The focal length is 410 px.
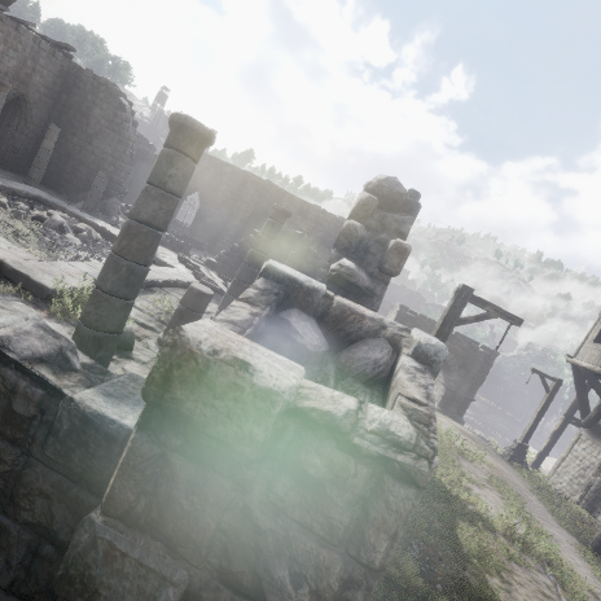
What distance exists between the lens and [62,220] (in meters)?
14.4

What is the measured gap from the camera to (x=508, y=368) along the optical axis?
66742 millimetres

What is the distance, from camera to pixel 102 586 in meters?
2.01

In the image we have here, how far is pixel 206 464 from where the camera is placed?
1.98m

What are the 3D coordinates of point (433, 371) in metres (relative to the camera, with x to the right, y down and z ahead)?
(0.85, 0.45, 2.73)

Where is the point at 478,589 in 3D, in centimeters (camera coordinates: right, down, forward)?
(297, 484, 720)

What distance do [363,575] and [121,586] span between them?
3.80 ft

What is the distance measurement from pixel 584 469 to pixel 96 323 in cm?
2212

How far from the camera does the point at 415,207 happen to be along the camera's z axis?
5.67 metres

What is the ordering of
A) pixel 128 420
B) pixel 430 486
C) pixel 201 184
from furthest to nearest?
pixel 201 184 > pixel 430 486 > pixel 128 420

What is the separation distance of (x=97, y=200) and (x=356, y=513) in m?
21.8

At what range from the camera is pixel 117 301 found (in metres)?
5.35

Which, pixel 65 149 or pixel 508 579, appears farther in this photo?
pixel 65 149

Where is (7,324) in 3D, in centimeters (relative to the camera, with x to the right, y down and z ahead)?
(-203, 16, 279)

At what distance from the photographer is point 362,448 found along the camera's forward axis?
190cm

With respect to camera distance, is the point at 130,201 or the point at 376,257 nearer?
the point at 376,257

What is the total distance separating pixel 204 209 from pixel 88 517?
105ft

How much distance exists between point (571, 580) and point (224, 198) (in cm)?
2918

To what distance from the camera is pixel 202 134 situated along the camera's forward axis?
516 centimetres

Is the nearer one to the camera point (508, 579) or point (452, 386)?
point (508, 579)

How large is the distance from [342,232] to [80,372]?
309 cm

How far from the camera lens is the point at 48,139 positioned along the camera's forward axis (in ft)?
65.9

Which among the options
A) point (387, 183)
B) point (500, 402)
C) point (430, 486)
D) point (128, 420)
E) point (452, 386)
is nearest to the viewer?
point (128, 420)
